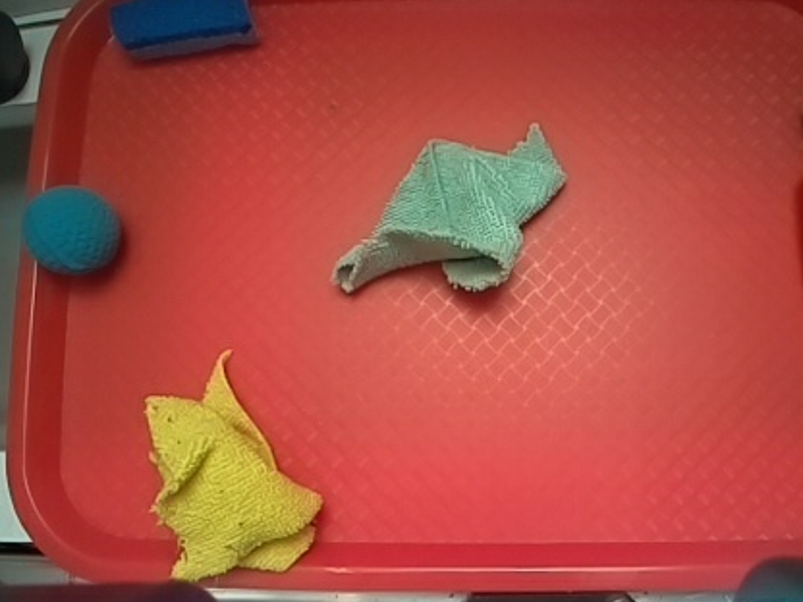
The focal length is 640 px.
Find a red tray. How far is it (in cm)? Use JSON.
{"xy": [645, 477], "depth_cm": 28.9}
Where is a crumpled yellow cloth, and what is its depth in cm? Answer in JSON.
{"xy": [222, 477], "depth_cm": 24.5}
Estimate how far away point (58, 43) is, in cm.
30.4
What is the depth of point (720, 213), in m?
0.30
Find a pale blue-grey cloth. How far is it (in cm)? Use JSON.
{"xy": [452, 220], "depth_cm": 27.6}
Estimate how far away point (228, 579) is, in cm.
27.5
